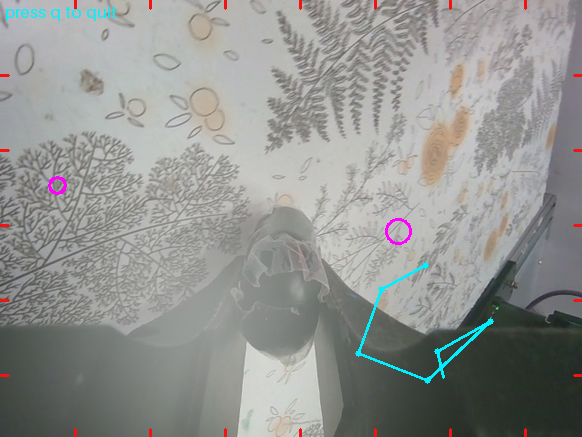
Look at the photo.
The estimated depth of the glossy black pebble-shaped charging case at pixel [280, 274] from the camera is 0.10 meters.
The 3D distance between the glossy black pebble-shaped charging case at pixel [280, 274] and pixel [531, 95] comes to 0.43 meters.
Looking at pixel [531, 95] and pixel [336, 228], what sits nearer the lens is pixel [336, 228].
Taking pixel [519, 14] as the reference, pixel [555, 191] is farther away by 0.29 meters.
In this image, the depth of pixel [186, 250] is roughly 0.14 meters.
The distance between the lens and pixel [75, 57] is 0.10 meters.
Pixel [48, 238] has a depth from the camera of 0.10 meters.
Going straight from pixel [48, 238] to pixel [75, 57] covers 0.05 meters.
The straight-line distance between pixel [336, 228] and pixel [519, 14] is 0.28 meters.
